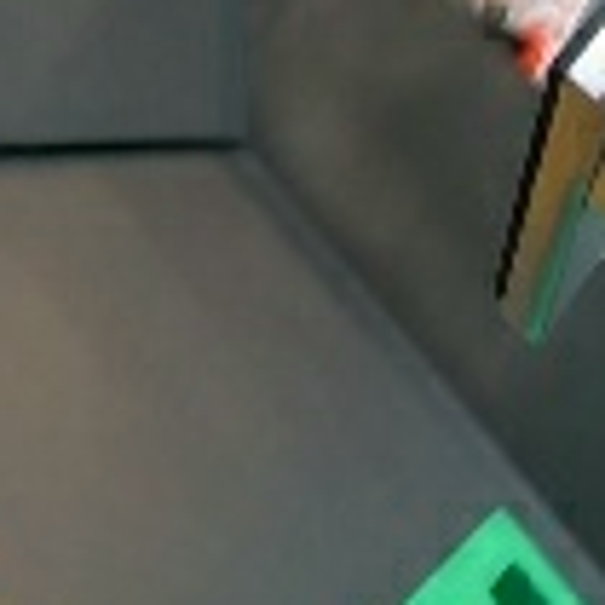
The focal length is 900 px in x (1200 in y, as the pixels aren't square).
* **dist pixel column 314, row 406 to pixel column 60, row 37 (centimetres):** 20.6
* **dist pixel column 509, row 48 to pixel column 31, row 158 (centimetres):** 30.8
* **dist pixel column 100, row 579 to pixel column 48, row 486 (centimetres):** 3.4
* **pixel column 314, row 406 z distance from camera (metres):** 0.480
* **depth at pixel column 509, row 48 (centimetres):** 58.3
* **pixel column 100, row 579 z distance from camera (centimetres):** 32.5
